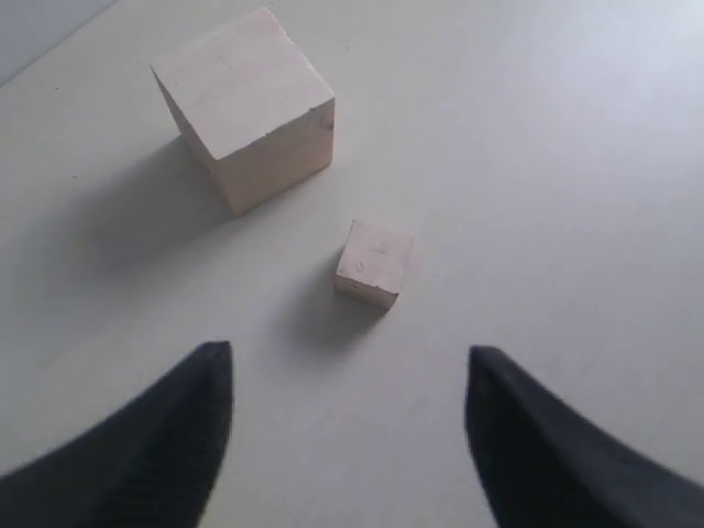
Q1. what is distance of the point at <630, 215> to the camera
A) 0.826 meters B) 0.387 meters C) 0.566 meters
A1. B

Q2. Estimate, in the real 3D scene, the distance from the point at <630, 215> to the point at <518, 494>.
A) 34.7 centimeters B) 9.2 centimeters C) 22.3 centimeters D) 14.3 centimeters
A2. A

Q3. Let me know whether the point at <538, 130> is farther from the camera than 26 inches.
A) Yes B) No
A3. B

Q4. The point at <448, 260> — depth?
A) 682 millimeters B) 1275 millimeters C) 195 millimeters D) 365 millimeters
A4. D

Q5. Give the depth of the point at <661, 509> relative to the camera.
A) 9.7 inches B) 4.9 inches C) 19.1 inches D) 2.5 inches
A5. D

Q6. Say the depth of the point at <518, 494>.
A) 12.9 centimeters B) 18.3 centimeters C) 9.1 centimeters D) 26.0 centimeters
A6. C

